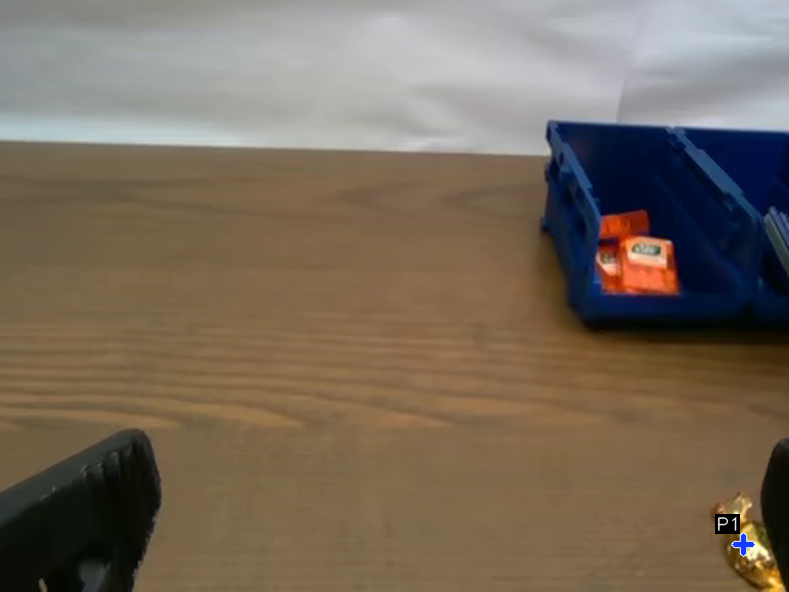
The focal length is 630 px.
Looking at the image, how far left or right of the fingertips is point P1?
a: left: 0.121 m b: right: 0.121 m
b
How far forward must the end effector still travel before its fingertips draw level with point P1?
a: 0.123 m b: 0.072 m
a
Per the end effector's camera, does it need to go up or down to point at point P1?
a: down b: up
a
